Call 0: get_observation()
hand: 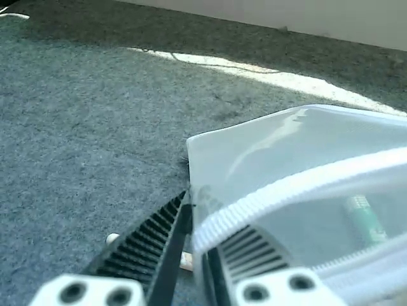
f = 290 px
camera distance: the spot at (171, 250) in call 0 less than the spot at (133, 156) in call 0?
yes
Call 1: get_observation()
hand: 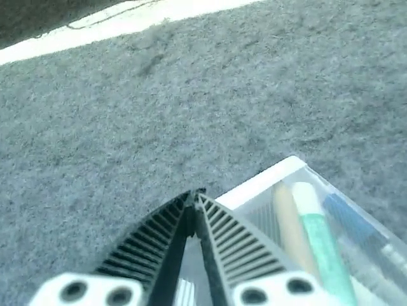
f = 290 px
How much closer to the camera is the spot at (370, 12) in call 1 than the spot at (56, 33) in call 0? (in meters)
0.217 m
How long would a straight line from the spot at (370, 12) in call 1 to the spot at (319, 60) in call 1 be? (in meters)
0.063 m
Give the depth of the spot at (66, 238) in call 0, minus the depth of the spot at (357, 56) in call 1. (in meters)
0.034 m
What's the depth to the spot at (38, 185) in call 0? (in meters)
0.284 m
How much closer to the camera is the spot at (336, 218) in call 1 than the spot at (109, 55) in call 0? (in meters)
0.250 m
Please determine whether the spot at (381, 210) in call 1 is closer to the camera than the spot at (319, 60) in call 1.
yes
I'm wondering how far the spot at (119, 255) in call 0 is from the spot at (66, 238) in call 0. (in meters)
0.192 m
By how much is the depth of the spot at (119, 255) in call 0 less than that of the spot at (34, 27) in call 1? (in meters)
0.270 m
